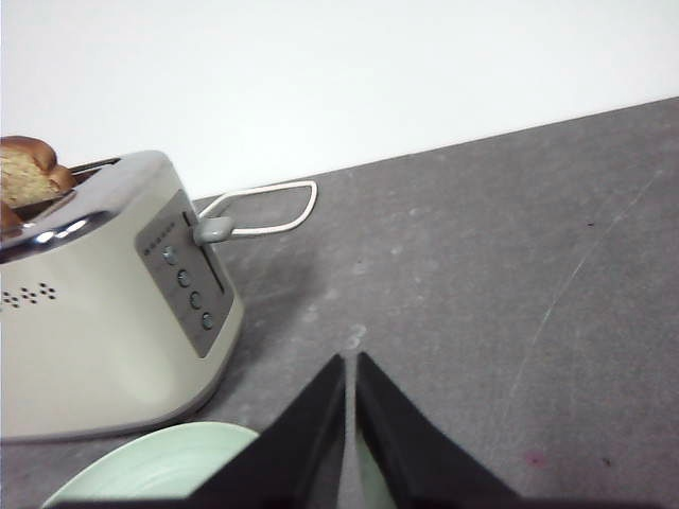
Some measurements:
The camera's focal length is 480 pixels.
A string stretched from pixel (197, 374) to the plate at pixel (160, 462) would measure 6 cm.
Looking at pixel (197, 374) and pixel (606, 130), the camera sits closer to pixel (197, 374).
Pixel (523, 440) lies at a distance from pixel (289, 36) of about 59 cm.
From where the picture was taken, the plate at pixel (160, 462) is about 34 cm away.
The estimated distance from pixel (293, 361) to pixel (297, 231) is 25 cm.
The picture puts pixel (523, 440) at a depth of 29 cm.
